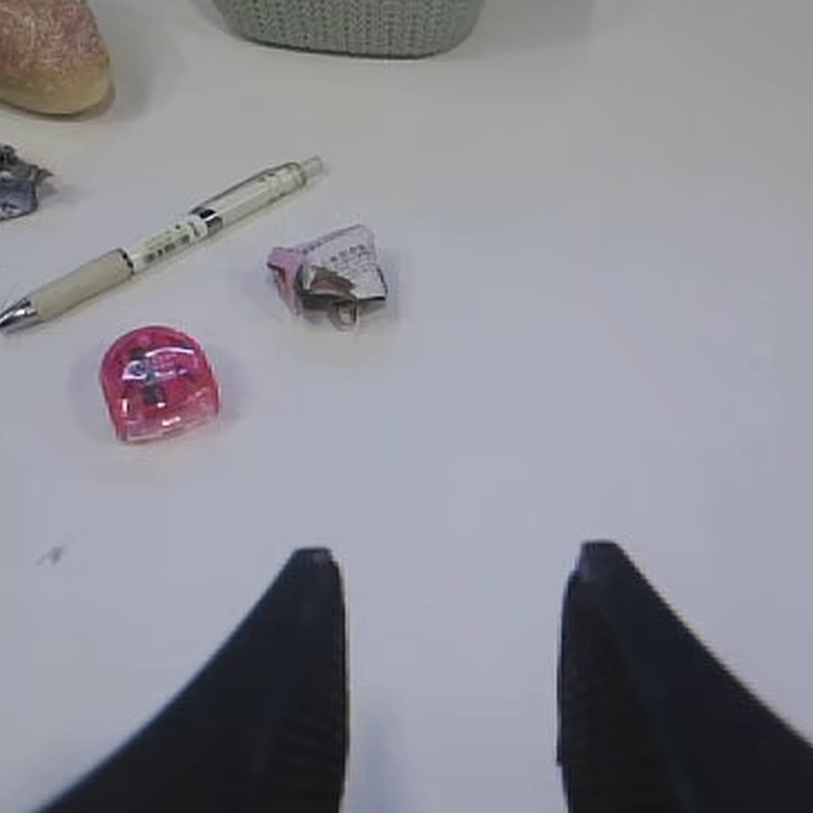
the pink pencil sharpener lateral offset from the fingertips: left: 9.5 cm
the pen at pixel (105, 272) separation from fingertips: 33.1 cm
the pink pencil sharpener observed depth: 37.7 cm
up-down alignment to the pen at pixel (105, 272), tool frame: down: 7.4 cm
